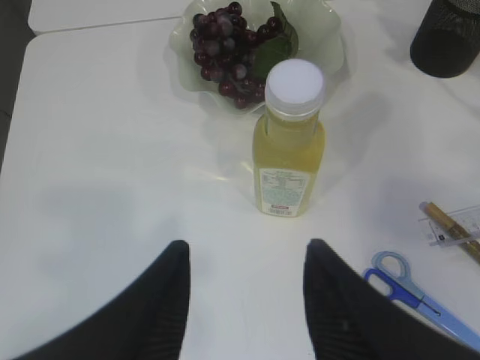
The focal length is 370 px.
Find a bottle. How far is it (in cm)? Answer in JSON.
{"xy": [289, 135], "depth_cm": 27.6}
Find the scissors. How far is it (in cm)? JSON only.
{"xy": [403, 290], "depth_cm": 37.1}
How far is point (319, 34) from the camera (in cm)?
49.2
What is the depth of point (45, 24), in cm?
57.3
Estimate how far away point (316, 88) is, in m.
0.247
